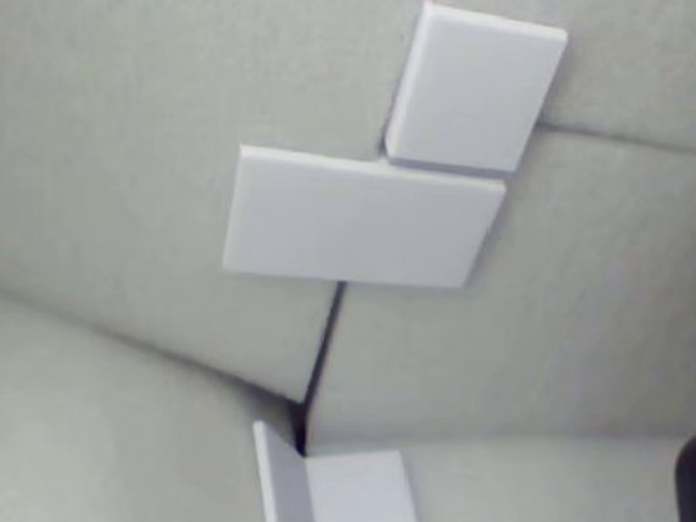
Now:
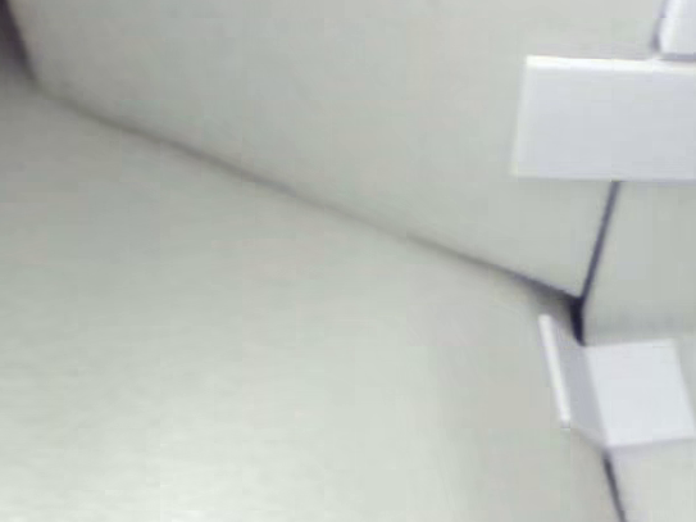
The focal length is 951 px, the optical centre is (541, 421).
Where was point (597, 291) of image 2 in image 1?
[322, 398]
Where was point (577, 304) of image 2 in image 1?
[300, 411]
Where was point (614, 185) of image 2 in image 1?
[339, 286]
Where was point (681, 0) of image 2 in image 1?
[404, 105]
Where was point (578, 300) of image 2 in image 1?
[301, 407]
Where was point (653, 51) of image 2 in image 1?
[379, 154]
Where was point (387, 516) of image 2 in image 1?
out of view
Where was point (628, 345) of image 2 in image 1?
[352, 457]
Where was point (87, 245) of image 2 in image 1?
out of view
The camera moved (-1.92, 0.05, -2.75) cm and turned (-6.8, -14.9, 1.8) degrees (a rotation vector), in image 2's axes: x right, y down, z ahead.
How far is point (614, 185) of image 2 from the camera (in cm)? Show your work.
Match in image 1: (339, 286)
Lens distortion: small
Corrected for the turn = (339, 286) rotated by (6.8, 14.9, -1.8) degrees = (582, 175)
Shift in x = 582 − 614 = -32 px
Pixels from centre = 582 − 541 = 41 px
Depth = (focal length × move right − pixels from centre × move ahead) / shift = (951 × (-1.92) − 41 × (-2.75)) / (-32) = (-1825.92 − (-112.75)) / (-32) = -1713.17 / (-32) = 53.5 cm
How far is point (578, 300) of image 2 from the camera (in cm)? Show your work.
Match in image 1: (301, 407)
Lens distortion: small
Corrected for the turn = (301, 407) rotated by (6.8, 14.9, -1.8) degrees = (550, 298)
Shift in x = 550 − 578 = -28 px
Pixels from centre = 550 − 541 = 9 px
Depth = (focal length × move right − pixels from centre × move ahead) / shift = (951 × (-1.92) − 9 × (-2.75)) / (-28) = (-1825.92 − (-24.75)) / (-28) = -1801.17 / (-28) = 64.3 cm
